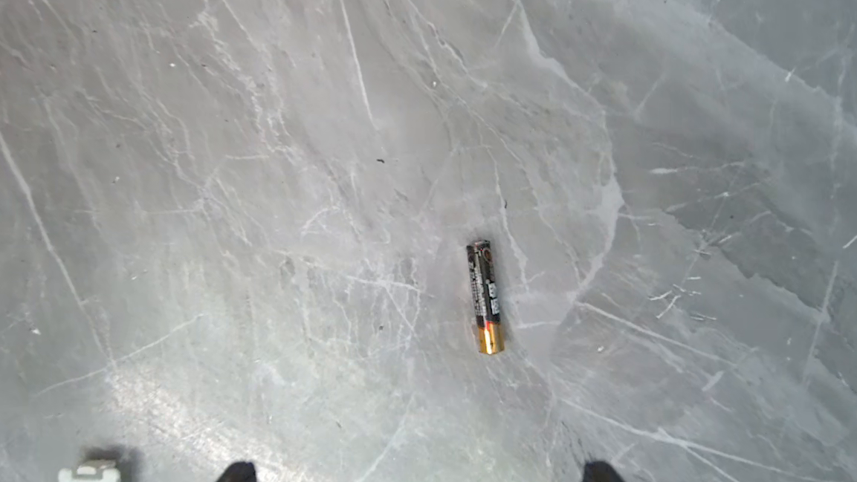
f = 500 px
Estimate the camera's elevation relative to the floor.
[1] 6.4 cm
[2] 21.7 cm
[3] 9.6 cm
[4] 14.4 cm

2

